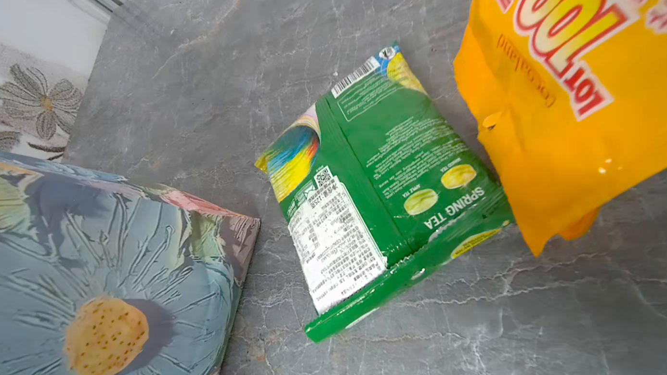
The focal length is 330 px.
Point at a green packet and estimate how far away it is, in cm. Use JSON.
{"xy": [390, 198], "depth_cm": 18.5}
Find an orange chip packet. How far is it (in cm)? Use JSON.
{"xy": [612, 72], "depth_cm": 10.2}
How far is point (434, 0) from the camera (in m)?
0.239
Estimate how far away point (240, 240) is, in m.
0.246
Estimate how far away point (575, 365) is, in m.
0.151
